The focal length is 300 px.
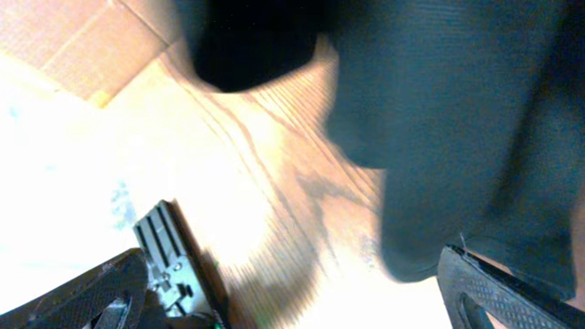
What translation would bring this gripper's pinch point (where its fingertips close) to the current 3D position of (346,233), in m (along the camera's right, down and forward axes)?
(0.061, 0.040, 0.221)

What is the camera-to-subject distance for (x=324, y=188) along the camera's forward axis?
0.348 metres

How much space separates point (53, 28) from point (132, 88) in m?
0.157

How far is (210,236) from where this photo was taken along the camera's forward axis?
1.268ft

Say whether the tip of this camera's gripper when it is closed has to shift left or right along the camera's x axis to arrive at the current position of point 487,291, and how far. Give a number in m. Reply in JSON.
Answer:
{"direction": "right", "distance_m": 0.049}

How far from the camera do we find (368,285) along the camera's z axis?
0.941 feet

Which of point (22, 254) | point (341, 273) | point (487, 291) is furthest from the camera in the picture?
point (22, 254)

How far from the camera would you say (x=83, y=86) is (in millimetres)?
608

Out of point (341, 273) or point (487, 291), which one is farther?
point (341, 273)

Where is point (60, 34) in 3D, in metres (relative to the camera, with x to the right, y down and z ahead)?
(-0.418, -0.236, 0.536)

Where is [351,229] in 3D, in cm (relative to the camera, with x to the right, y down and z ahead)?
(6.6, 7.1, 31.5)

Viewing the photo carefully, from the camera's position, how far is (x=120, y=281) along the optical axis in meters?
0.081

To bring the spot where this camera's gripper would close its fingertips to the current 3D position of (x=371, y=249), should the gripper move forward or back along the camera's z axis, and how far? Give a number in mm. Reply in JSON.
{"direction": "forward", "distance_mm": 204}

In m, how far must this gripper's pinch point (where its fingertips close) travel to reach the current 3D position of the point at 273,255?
0.256

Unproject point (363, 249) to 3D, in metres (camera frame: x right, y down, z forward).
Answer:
(0.075, 0.089, 0.302)

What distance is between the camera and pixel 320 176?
357 mm

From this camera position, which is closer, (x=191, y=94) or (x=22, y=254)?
(x=191, y=94)

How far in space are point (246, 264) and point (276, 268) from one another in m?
0.040

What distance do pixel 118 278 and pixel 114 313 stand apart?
0.038 feet

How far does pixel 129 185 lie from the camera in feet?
1.643

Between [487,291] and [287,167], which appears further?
[287,167]

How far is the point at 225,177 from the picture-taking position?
417mm

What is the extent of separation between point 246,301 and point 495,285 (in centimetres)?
30.5

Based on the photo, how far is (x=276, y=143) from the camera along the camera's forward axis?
404mm

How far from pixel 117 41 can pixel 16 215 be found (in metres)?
0.452

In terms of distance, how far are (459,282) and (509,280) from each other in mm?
16

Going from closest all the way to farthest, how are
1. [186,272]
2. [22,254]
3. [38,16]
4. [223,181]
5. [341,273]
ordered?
[341,273], [186,272], [223,181], [38,16], [22,254]
